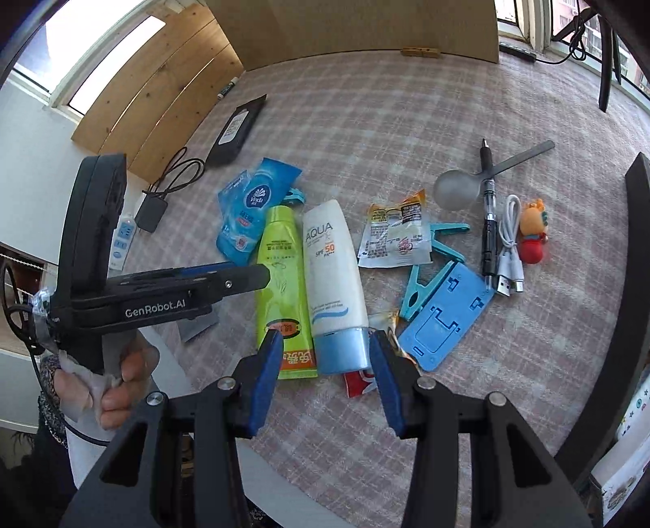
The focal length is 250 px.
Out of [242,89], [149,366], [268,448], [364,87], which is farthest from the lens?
[242,89]

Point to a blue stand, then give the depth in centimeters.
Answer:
(445, 321), 16.0 centimeters

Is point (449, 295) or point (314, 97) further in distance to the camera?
point (314, 97)

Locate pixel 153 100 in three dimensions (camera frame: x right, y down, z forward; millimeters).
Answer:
(-372, -371, 350)

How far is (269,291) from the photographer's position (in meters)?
0.198

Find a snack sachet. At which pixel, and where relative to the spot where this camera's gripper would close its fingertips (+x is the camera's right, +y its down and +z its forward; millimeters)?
(394, 236), offset (51, -63, 56)

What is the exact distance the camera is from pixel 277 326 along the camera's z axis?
186 mm

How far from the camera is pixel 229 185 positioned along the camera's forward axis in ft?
0.988

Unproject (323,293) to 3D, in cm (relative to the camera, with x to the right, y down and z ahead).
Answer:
(-0.1, 1.6, 18.1)

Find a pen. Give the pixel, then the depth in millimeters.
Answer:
[490, 219], 159 millimeters

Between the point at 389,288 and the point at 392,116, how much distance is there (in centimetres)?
19.1

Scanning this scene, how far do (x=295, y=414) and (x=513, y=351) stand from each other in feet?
0.606

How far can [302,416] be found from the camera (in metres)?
0.191

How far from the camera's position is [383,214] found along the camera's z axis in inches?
7.70

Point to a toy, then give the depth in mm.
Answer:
(533, 236), 134 mm

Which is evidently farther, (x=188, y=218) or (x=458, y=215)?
(x=188, y=218)

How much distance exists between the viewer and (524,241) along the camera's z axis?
0.460ft

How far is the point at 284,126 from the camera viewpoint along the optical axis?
30.2 centimetres

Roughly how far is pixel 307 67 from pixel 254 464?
0.581 m

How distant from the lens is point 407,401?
0.067m

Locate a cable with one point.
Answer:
(510, 248)

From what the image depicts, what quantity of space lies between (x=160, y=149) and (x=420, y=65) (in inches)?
20.50
